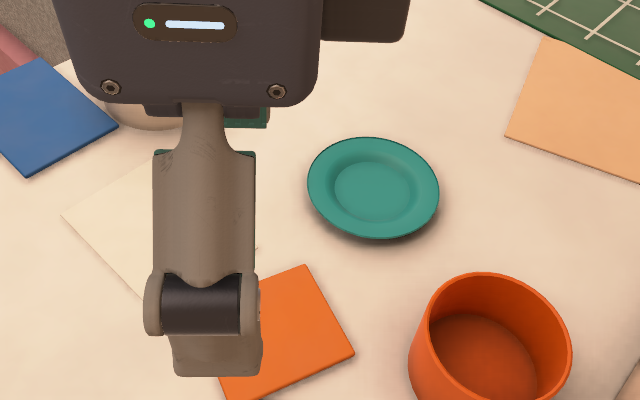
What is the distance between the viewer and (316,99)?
22.15 inches

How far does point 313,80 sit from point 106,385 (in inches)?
12.55

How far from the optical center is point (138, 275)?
0.426m

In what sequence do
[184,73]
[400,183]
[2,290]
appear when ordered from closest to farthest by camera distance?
[184,73] < [2,290] < [400,183]

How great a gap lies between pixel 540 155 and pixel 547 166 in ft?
0.045

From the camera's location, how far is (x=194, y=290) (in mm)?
135

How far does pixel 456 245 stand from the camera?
46.4cm

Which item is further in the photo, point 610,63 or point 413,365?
point 610,63

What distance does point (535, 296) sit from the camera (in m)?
0.376

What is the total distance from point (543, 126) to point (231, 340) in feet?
1.565

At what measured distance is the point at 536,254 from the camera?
0.463 meters

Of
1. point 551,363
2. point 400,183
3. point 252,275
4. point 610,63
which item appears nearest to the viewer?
point 252,275

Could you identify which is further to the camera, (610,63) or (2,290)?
(610,63)

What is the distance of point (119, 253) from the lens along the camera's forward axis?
43.6 cm

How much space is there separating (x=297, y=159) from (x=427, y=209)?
0.399 ft

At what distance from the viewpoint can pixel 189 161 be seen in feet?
0.434

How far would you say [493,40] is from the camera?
0.643 m

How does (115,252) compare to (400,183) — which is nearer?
(115,252)

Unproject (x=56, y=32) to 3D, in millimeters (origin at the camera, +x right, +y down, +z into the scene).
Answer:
(-564, -358, 1253)

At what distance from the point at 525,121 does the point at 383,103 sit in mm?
136

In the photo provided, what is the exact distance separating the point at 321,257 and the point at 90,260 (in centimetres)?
17.2

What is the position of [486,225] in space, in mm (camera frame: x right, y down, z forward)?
(136, 21, 478)

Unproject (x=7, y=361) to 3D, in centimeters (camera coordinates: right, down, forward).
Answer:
(-20.3, 10.5, 38.1)
